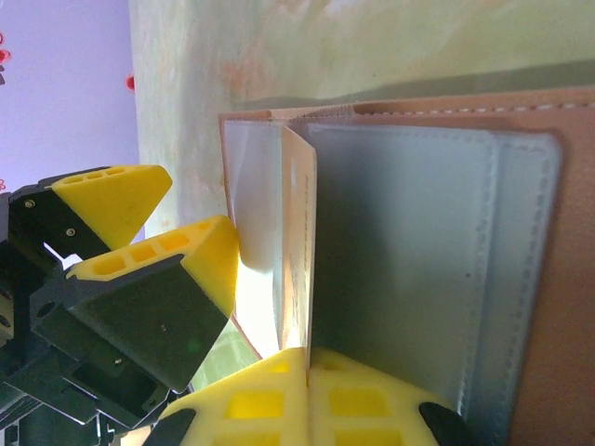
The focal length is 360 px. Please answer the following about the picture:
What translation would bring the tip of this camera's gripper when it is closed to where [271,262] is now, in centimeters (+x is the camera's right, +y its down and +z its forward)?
(-1.3, -2.2, 4.2)

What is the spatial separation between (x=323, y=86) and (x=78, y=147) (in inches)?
24.32

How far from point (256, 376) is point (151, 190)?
0.19m

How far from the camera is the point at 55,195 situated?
0.657 ft

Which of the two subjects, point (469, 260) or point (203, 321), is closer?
point (469, 260)

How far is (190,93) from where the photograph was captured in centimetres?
24.3

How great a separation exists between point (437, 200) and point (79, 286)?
0.367 ft

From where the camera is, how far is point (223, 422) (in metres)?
0.06

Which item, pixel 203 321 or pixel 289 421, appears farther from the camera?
pixel 203 321

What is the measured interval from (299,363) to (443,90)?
6.4 cm

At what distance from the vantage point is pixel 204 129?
0.715 ft

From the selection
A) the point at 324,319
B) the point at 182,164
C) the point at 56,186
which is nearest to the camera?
the point at 324,319

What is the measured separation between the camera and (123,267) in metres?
0.13

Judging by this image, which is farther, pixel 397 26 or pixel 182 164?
pixel 182 164

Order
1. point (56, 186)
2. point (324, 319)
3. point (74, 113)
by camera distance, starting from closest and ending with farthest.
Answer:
point (324, 319), point (56, 186), point (74, 113)

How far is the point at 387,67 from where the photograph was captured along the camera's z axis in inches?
3.20

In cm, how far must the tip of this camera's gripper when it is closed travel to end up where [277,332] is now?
4.7

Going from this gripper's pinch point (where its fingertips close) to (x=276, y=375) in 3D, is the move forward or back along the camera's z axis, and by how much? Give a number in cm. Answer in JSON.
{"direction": "back", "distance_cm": 1.7}

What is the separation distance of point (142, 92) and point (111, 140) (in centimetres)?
19.7

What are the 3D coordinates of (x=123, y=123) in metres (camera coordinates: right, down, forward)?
(-0.301, -0.171, 0.612)

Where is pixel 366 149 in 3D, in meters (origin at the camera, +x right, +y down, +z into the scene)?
(0.015, -0.016, 0.080)

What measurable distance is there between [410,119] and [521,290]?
0.118 feet

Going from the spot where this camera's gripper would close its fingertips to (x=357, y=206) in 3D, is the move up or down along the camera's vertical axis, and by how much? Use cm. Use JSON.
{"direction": "up", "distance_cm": 4.0}

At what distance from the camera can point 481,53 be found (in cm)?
6.1

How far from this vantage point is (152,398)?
0.463 ft

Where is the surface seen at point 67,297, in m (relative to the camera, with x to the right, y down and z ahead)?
(-0.074, 0.023, 0.113)

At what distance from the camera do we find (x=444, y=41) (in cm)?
6.7
